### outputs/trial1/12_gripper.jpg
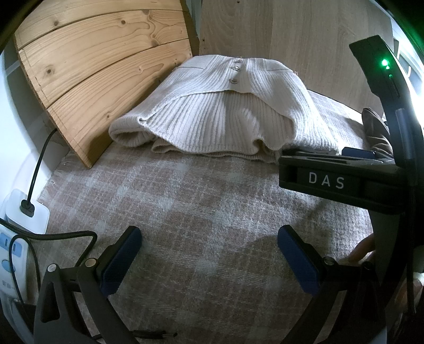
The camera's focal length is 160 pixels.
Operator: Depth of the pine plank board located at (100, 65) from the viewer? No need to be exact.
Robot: ~6 inches.
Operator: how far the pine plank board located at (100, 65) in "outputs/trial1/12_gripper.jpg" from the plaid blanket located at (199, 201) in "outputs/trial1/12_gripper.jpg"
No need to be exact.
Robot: ~9 inches.
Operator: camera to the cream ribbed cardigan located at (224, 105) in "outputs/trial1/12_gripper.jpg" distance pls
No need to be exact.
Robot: ~7 inches.
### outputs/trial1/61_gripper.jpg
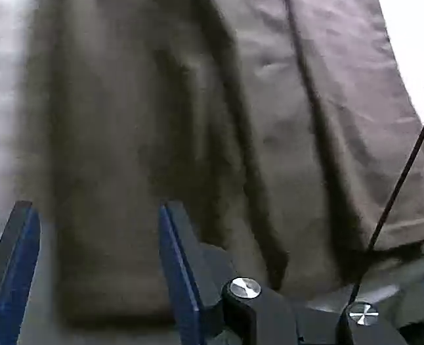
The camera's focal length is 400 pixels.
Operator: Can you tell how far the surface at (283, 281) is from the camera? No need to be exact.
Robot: ~9 inches.
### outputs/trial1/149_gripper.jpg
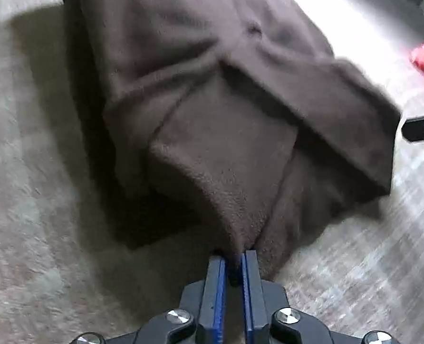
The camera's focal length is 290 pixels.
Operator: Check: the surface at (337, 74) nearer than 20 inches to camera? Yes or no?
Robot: Yes.
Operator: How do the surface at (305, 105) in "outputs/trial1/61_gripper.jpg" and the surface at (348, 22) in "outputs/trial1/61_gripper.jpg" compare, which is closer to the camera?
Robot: The surface at (305, 105) in "outputs/trial1/61_gripper.jpg".
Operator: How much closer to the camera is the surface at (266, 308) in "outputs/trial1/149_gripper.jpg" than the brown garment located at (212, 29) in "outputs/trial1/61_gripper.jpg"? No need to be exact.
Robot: 8 inches.
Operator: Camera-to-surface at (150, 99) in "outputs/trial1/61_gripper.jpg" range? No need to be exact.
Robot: ~10 inches.
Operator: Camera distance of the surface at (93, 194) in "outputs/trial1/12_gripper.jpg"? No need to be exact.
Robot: ~6 inches.
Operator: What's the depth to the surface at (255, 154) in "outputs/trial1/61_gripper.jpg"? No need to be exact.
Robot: ~10 inches.
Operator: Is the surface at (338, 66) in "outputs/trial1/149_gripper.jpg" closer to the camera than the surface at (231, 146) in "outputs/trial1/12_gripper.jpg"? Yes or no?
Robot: No.
